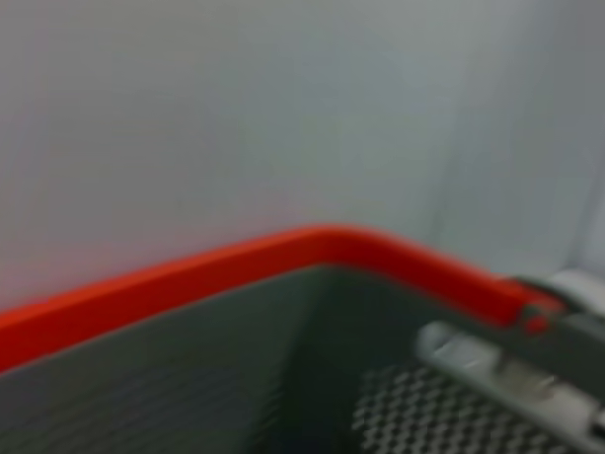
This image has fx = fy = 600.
Query: Less than 20 inches between the lens and pixel column 163, row 334?
1) No
2) Yes
Result: 2
Query: Less than 7 inches between the lens and pixel column 301, row 264?
1) No
2) Yes
Result: 1
Query: Less than 16 inches between the lens and pixel column 585, row 286?
1) No
2) Yes
Result: 1
Query: Less than 8 inches between the lens and pixel column 385, row 20?
1) Yes
2) No
Result: 2
Query: Less than 20 inches between the lens and pixel column 550, row 319?
1) No
2) Yes
Result: 2
